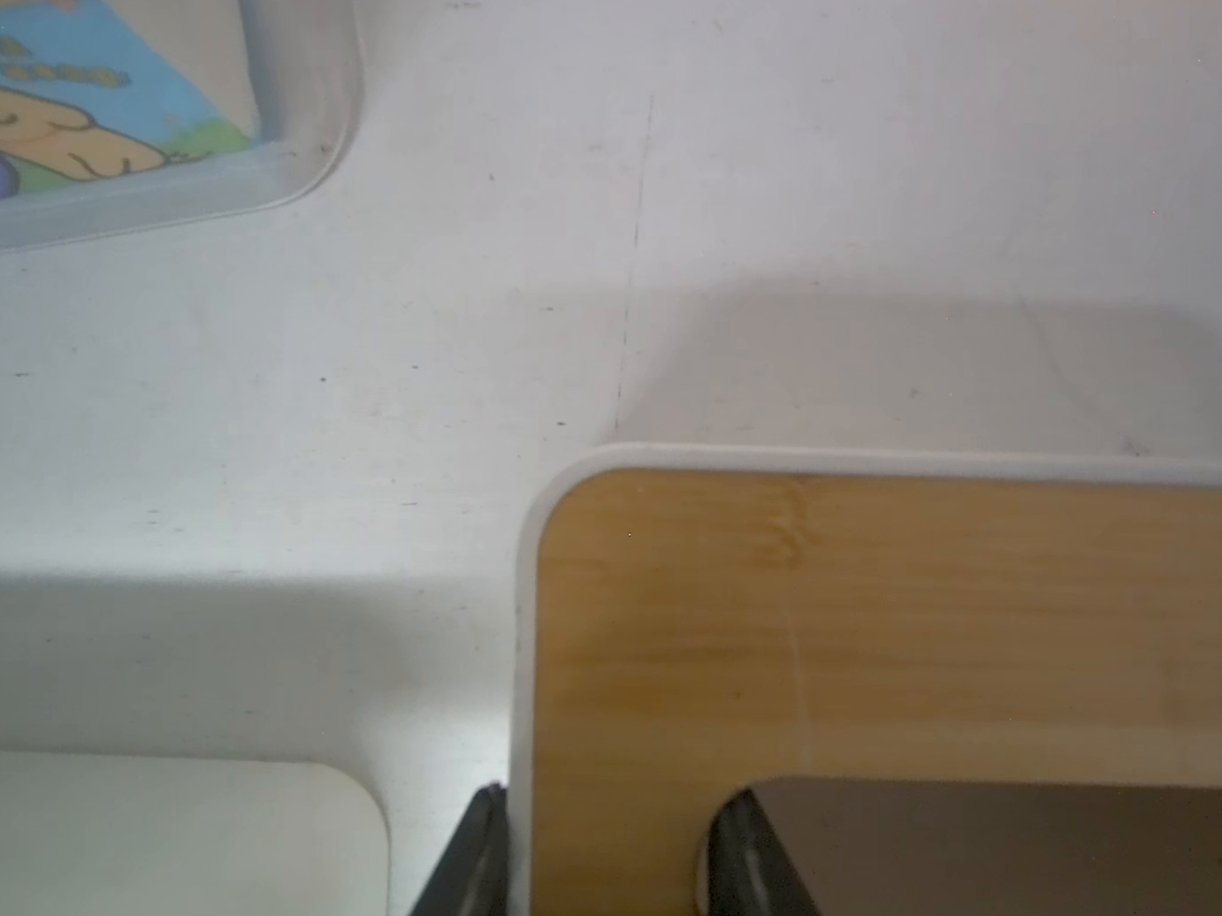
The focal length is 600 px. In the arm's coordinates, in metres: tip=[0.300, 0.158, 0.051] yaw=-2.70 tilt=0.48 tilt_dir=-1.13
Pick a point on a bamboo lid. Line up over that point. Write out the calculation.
Bamboo lid: at (987, 631)
Going straight down, the gripper lands at: (603, 820)
Offset right in the picture ≈ 0.051 m
Offset up in the picture ≈ 0.031 m
Picture right, in the arm's axes = (cos(yaw), sin(yaw)) = (cos(-2.70), sin(-2.70)) = (-0.904, -0.427)
Picture up, in the arm's axes = (-sin(yaw), cos(yaw)) = (0.427, -0.904)
Move = offset right * picture right + offset up * picture up = 0.051 * (-0.904, -0.427) + 0.031 * (0.427, -0.904) = (-0.033, -0.050) m
Target = tip + move = (0.300, 0.158) + (-0.033, -0.050) = (0.267, 0.108) m
Distance to move = sqrt((-0.033)^2 + (-0.050)^2) = 0.060 m
Already lined up (within 0.02 m)? 0.060 >= 0.02, so no
